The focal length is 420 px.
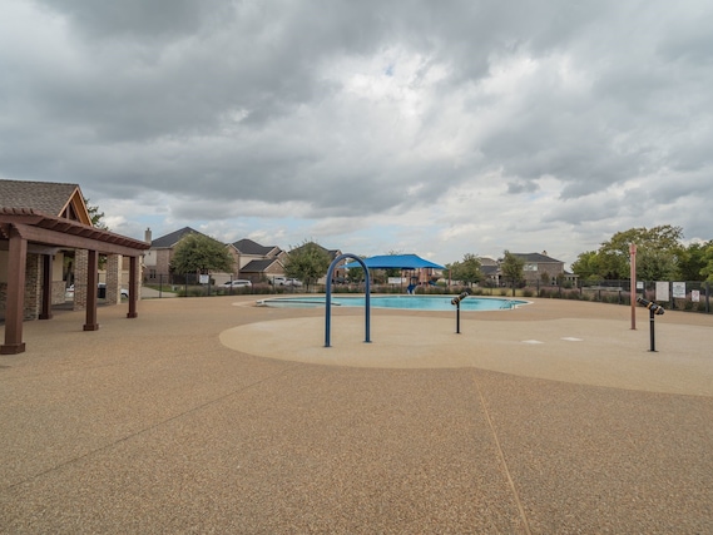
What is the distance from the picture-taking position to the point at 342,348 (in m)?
9.53

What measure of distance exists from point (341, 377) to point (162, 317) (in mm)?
12364

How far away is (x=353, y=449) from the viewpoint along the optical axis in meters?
3.98

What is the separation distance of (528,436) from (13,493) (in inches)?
174

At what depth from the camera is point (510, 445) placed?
13.2 feet

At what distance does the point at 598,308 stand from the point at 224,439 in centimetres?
2340

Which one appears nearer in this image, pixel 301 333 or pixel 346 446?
pixel 346 446

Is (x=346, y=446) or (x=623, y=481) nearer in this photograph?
(x=623, y=481)

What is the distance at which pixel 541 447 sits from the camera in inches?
156

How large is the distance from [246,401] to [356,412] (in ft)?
4.91

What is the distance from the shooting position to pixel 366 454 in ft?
12.7

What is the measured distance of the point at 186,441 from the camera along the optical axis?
4178 millimetres

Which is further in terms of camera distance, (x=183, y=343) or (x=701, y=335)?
(x=701, y=335)

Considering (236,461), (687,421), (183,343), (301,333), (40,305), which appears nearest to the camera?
(236,461)

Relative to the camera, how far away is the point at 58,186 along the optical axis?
65.6 ft

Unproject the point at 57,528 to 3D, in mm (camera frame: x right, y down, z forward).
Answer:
(-1919, 1674, 2757)

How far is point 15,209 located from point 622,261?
70.0m

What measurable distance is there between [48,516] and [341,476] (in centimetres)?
202

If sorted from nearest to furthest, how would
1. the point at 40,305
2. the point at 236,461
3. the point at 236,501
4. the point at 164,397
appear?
the point at 236,501, the point at 236,461, the point at 164,397, the point at 40,305

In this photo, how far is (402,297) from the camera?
113ft

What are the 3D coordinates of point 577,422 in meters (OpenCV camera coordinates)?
(2.49, 1.75, 4.67)

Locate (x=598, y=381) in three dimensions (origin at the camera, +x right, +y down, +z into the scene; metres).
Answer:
(3.82, 1.80, 6.53)

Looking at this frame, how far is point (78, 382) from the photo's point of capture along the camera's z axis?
6494 mm
